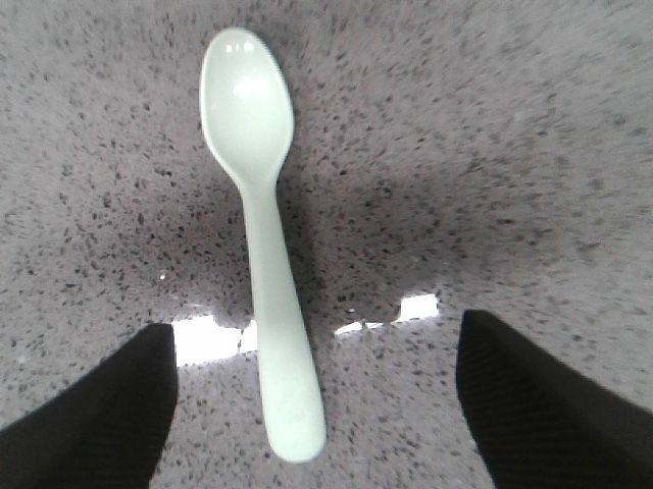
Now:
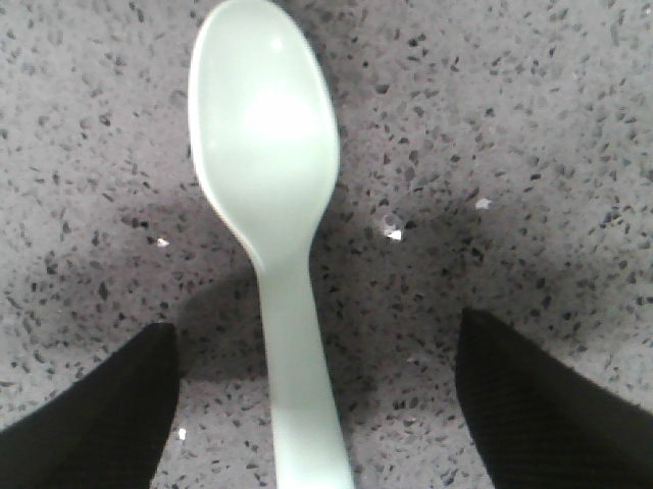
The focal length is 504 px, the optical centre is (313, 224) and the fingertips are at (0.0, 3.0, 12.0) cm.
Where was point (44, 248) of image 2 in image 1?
[103, 189]
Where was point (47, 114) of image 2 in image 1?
[110, 103]
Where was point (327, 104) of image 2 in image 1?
[284, 90]
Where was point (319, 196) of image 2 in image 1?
[281, 146]
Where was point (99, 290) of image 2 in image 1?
[138, 218]
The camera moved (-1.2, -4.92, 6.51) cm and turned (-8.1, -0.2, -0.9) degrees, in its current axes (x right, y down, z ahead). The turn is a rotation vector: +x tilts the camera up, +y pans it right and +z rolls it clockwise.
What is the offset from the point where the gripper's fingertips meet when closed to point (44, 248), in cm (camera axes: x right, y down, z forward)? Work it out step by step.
In image 1: (103, 189)
Lens distortion: small
Corrected for the turn = (103, 189) rotated by (8.1, 0.2, 0.9) degrees = (102, 113)
Shift in y = 113 - 248 = -135 px
Pixels from centre = 113 - 224 = -111 px
Depth = (focal length × move down - pixels from centre × move ahead) / shift = (504 × (-4.92) - (-111) × 6.51) / (-135) = (-2479.68 - (-722.61)) / (-135) = -1757.07 / (-135) = 13.0 cm
Right of the camera = (x - centre x) × depth / focal length = (44 - 313) × 13.0 / 504 = -6.9 cm
Down from the camera = (y - centre y) × depth / focal length = (248 - 224) × 13.0 / 504 = 0.6 cm
Offset = (right, down, depth) - fingertips = (-6.9, 0.6, 13.0) - (0.0, 3.0, 12.0) = (-6.9, -2.4, 1.0) cm
If I closed now, would that point be between the fingertips? no
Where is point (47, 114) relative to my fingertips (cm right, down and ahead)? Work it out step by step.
In image 1: (110, 103)
Lens distortion: small
Corrected for the turn = (110, 103) rotated by (8.1, 0.2, 0.9) degrees = (105, 21)
Shift in y = 21 - 114 = -93 px
Pixels from centre = 21 - 224 = -203 px
Depth = (focal length × move down - pixels from centre × move ahead) / shift = (504 × (-4.92) - (-203) × 6.51) / (-93) = (-2479.68 - (-1321.53)) / (-93) = -1158.15 / (-93) = 12.5 cm
Right of the camera = (x - centre x) × depth / focal length = (47 - 313) × 12.5 / 504 = -6.6 cm
Down from the camera = (y - centre y) × depth / focal length = (114 - 224) × 12.5 / 504 = -2.7 cm
Offset = (right, down, depth) - fingertips = (-6.6, -2.7, 12.5) - (0.0, 3.0, 12.0) = (-6.6, -5.7, 0.5) cm
If I closed now, would that point be between the fingertips? no
